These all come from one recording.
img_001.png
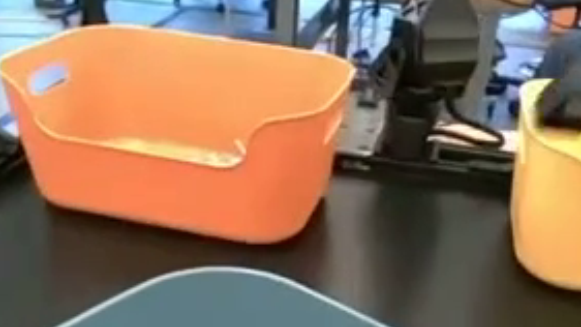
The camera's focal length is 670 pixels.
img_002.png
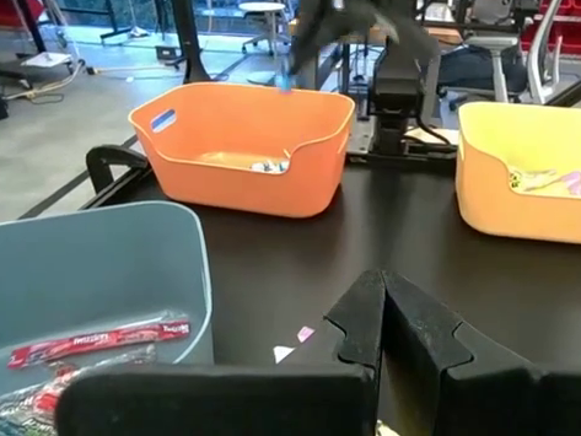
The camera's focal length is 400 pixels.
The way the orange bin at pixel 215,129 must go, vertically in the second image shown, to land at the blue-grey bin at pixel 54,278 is down.
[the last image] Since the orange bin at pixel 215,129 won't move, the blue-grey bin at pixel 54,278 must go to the right in the image to meet it.
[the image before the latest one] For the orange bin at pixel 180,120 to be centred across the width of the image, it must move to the right.
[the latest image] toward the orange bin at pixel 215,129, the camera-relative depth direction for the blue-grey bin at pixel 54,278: farther
